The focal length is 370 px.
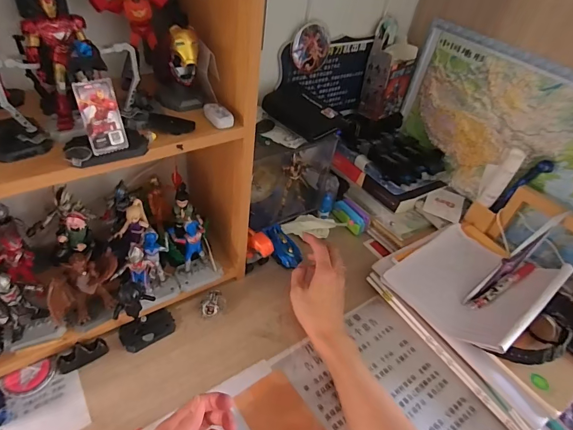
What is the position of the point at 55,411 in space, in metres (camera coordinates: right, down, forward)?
(-0.257, 0.218, 0.393)

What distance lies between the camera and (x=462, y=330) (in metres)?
0.487

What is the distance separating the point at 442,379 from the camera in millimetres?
485

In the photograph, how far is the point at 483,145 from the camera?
0.644 m

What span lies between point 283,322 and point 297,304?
4.7 cm

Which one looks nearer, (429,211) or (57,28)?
(57,28)

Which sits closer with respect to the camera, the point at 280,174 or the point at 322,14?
the point at 322,14

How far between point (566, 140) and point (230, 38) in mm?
500

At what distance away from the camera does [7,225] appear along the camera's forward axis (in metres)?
0.448

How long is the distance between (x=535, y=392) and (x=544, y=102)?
0.397 m

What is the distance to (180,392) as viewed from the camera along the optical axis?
0.428m

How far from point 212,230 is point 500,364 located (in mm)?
417

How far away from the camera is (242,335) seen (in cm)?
49.2

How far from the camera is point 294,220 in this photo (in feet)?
2.124

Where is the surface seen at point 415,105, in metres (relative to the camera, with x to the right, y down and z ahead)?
(0.250, -0.214, 0.735)

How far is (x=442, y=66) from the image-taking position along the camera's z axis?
65.8cm

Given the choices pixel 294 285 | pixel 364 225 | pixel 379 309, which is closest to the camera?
pixel 294 285

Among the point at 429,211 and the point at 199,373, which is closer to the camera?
the point at 199,373

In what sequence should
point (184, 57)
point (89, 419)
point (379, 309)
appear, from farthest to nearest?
1. point (379, 309)
2. point (89, 419)
3. point (184, 57)

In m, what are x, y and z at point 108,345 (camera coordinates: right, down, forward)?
(-0.225, 0.164, 0.450)

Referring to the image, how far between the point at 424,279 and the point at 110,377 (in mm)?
435

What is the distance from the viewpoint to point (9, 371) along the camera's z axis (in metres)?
0.401

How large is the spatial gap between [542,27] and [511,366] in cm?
46.4
